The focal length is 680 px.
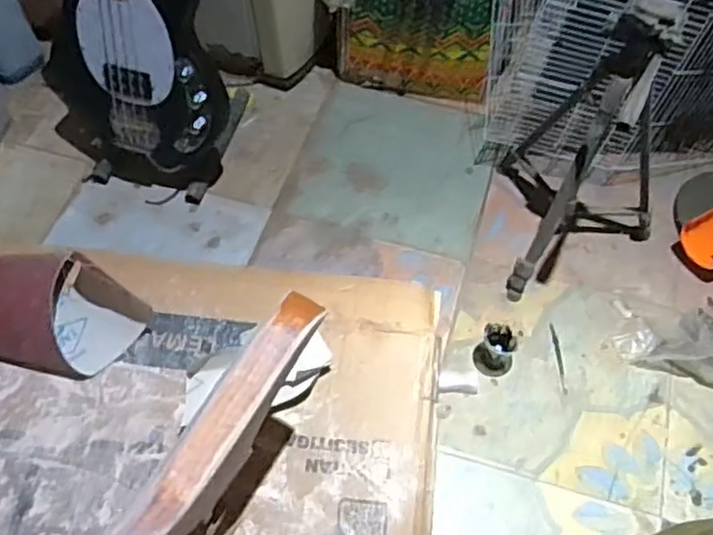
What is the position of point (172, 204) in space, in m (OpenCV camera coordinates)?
(-0.360, -0.122, 1.349)

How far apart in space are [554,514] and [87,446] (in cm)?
73.2

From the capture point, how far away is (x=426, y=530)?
2.107 ft

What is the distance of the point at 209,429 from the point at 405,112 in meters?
1.145

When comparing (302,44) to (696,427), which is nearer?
(696,427)

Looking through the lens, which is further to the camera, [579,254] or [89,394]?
[579,254]

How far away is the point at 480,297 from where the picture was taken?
1.293 m

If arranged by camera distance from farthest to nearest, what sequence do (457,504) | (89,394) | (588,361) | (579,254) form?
1. (579,254)
2. (588,361)
3. (457,504)
4. (89,394)

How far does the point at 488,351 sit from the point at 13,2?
1.152 meters

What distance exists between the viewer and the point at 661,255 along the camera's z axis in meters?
1.314

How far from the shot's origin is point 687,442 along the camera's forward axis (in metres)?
1.135

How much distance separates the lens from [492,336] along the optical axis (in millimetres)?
1165

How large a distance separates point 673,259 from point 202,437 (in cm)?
110.8

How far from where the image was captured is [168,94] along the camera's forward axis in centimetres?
119.5

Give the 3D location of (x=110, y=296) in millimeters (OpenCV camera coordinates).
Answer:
(-266, 33, 739)

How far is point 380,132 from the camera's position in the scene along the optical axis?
1481mm

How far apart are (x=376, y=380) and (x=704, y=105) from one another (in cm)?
97.5

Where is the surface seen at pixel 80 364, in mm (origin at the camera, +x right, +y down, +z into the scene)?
(-289, 104, 716)

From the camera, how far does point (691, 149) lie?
4.508 feet

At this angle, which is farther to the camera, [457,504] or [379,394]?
[457,504]

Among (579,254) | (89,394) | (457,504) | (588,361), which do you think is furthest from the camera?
(579,254)

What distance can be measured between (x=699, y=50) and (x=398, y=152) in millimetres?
592

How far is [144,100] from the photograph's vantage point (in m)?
1.224
